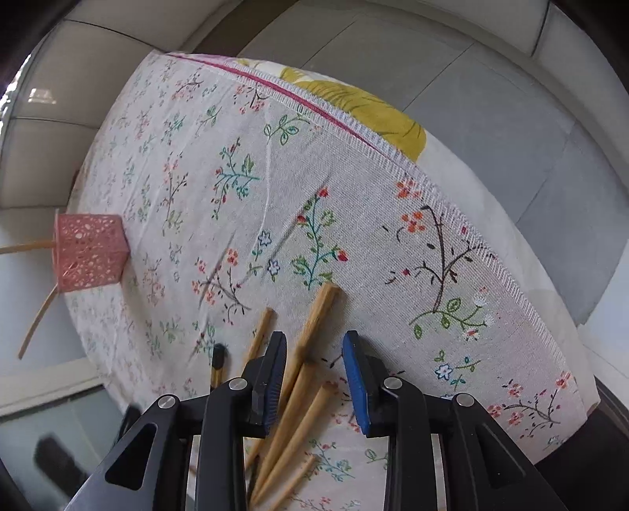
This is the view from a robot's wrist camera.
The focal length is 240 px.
**Question:** What's the camera's distance to the spot at (318, 349)?
**Answer:** approximately 133 mm

**Question:** From the viewpoint of this shot, is the spot at (356, 464) under 200 mm away?
**Answer:** yes

**Question:** What depth does the camera see the spot at (419, 363) at?
**Answer:** approximately 109 mm

**Question:** Estimate the distance from the camera to the spot at (434, 380).
**Answer:** approximately 106 mm

**Question:** Check whether the distance from the camera to the spot at (434, 90) is below 600 mm.
**Answer:** yes

**Question:** How far do you reckon the spot at (356, 464) is from the spot at (142, 114)?
**Answer:** approximately 448 mm

**Question:** Guess how far the spot at (142, 114) is from the lens.
**Answer:** approximately 209 mm

